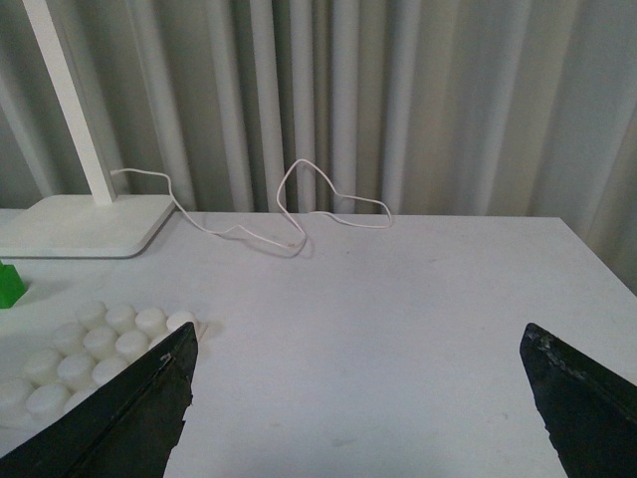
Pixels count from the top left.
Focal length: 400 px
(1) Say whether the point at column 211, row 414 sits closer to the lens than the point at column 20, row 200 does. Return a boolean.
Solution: true
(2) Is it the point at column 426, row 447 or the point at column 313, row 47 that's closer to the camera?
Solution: point at column 426, row 447
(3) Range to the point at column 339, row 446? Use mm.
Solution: 287
